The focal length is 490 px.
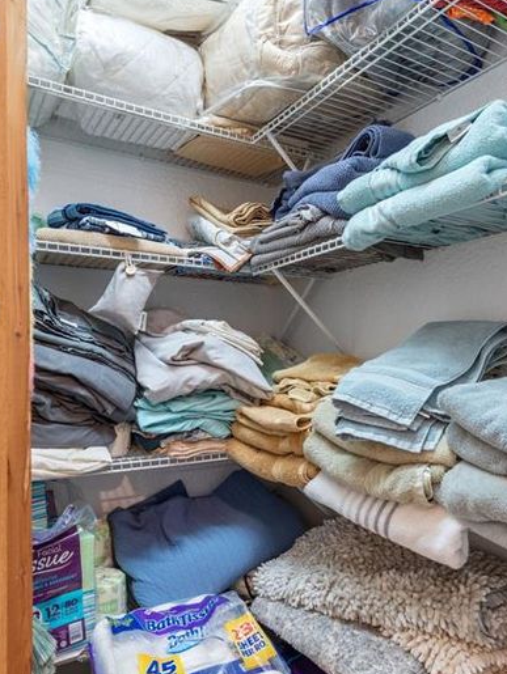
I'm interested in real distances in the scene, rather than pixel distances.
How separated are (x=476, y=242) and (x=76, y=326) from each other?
947 millimetres

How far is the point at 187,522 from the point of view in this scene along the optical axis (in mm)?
1359

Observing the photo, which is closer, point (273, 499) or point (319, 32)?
point (319, 32)

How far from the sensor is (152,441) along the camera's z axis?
124cm

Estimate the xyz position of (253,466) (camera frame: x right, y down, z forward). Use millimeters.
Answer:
(0, 341, 1258)

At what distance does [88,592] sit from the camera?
3.60ft

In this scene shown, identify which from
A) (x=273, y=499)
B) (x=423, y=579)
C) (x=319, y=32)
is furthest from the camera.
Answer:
(x=273, y=499)

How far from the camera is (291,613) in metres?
1.09

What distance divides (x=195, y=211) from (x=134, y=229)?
13.0 inches

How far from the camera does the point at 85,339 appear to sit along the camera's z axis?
3.93 ft

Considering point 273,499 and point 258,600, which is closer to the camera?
point 258,600

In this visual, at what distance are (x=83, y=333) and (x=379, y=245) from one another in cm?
73

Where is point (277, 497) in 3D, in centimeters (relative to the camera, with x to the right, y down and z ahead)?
(7, 51, 151)

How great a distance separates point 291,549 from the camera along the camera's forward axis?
1.29m

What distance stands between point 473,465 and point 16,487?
26.4 inches

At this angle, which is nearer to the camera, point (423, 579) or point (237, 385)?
point (423, 579)

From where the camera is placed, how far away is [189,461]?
4.22 feet

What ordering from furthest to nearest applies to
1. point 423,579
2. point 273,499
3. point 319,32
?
1. point 273,499
2. point 319,32
3. point 423,579

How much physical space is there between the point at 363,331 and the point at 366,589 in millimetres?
695

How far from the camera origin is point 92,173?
148cm

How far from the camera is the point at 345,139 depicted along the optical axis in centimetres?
151

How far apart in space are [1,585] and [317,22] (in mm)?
1201

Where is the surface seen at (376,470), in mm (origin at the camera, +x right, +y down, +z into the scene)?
(233, 256, 923)
